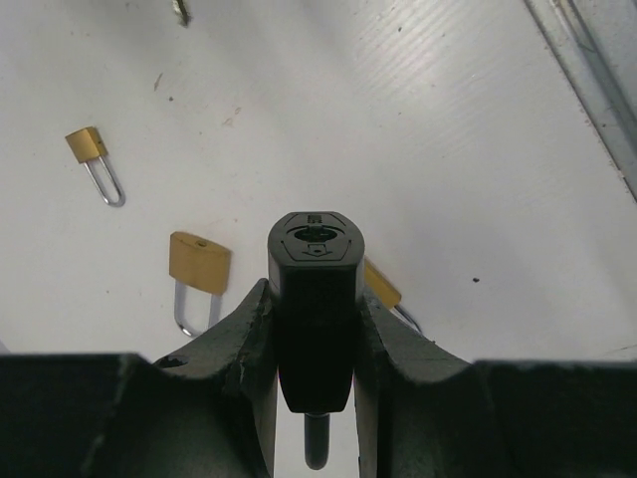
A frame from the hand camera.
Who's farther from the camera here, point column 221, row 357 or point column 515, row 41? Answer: Point column 515, row 41.
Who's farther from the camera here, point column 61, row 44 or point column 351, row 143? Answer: Point column 61, row 44.
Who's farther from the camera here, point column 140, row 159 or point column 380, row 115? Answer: Point column 140, row 159.
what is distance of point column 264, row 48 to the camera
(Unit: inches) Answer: Around 10.9 in.
